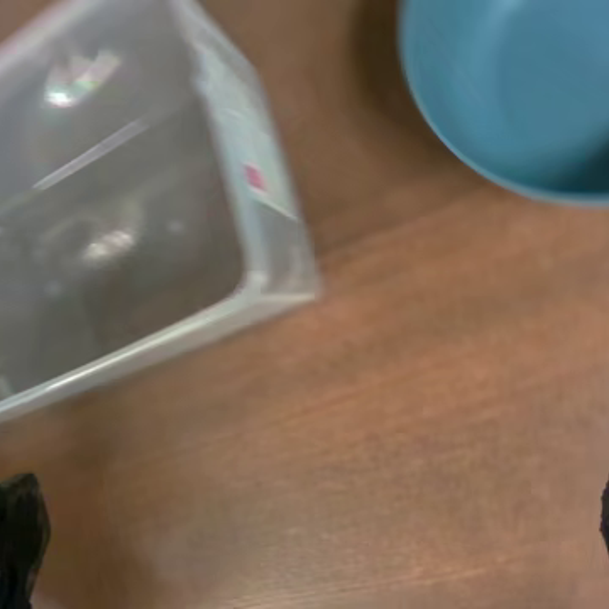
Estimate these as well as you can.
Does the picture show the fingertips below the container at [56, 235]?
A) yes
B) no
A
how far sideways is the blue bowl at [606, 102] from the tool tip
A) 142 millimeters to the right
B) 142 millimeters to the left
A
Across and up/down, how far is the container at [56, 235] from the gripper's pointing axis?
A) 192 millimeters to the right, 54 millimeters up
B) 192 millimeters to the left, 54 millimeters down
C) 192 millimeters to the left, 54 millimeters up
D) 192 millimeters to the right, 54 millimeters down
B
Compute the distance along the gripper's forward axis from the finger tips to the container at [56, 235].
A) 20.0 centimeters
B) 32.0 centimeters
B
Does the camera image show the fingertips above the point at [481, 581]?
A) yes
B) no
A
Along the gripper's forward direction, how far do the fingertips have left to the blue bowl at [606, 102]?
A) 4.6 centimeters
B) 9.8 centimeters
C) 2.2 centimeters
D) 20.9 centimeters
D
